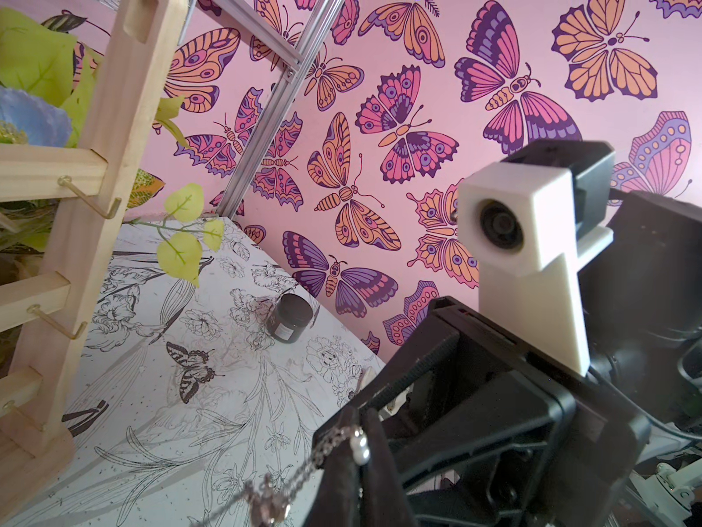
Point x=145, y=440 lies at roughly 33 cm from the camera.
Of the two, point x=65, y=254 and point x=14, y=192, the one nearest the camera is point x=14, y=192.
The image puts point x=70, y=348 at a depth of 23 cm.
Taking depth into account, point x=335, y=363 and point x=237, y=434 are 25 cm apart.
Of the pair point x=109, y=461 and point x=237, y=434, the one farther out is point x=237, y=434.
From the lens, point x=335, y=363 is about 61 cm away.
